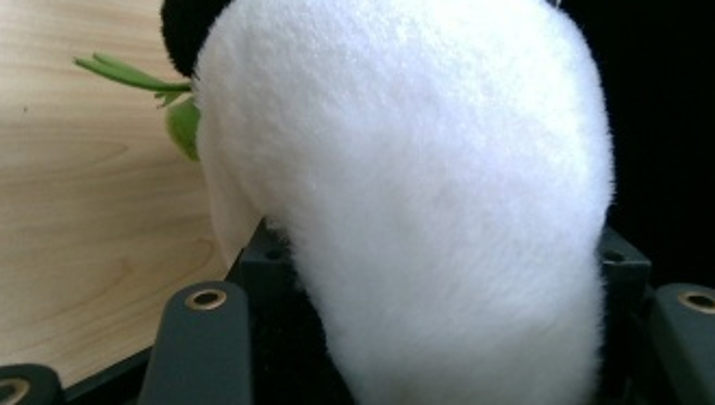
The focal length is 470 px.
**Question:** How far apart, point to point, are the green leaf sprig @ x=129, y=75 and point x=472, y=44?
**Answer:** 246 mm.

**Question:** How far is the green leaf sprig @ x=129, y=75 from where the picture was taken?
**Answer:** 269 mm.

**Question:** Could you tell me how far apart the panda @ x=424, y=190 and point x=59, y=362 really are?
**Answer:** 163 mm.

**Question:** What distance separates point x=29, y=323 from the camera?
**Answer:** 172 mm.

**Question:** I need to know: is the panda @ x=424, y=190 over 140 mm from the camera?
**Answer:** Nope.

